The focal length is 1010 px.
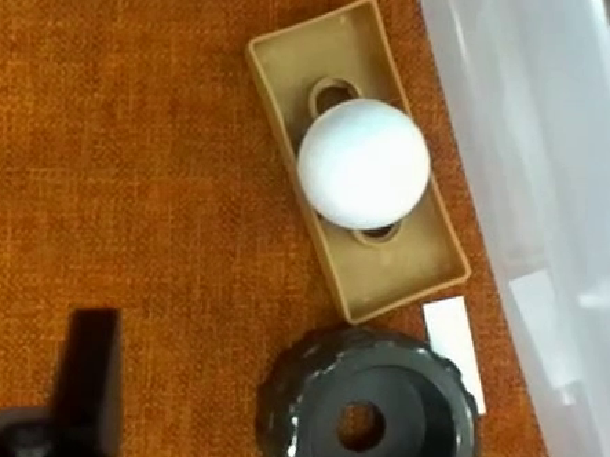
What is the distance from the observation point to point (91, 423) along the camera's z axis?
0.402 feet

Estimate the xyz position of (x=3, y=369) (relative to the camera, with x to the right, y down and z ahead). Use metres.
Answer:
(-0.089, 0.042, 0.291)

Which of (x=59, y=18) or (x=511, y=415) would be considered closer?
(x=59, y=18)

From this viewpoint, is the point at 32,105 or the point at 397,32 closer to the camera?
the point at 32,105

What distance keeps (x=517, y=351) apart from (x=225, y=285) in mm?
93

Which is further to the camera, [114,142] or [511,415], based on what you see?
[511,415]

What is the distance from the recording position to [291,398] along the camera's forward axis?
0.940ft

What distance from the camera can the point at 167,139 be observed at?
301 millimetres

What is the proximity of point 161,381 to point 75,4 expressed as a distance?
11.6cm

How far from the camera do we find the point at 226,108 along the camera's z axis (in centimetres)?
30.5

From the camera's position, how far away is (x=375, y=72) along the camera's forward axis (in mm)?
310

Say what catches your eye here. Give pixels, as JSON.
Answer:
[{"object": "clear storage box", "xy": [579, 179]}]

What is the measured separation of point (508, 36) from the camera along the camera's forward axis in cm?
19.4

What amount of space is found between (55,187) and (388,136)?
9.8cm

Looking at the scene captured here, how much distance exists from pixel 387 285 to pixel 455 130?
0.169 feet

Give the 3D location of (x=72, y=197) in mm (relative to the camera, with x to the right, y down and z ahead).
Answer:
(-69, -9, 294)

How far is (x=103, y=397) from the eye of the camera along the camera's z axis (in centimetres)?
12.7

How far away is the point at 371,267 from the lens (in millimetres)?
313
